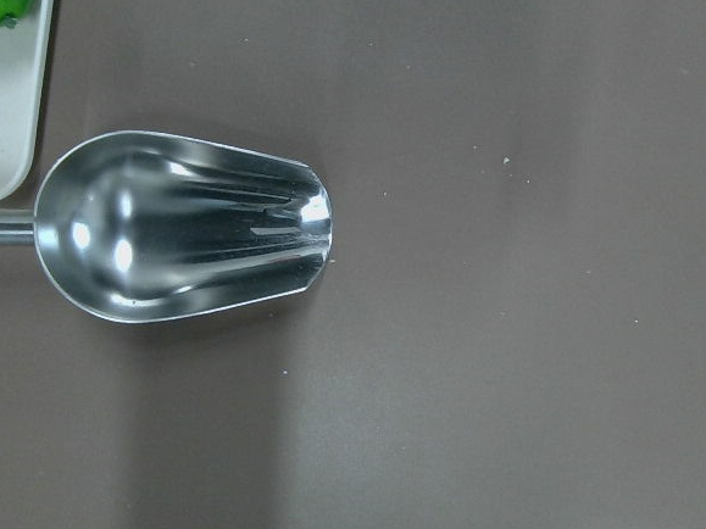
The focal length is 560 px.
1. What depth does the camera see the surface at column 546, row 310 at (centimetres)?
Seen from the camera, the surface at column 546, row 310 lies at a depth of 32.4cm.
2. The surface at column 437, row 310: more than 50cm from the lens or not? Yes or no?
No.
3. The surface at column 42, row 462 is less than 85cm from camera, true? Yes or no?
Yes.
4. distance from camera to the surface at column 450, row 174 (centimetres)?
From the lens, the surface at column 450, row 174 is about 31.9cm away.
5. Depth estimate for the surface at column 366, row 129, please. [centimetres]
Relative to the camera, the surface at column 366, row 129 sits at a depth of 31.8cm.
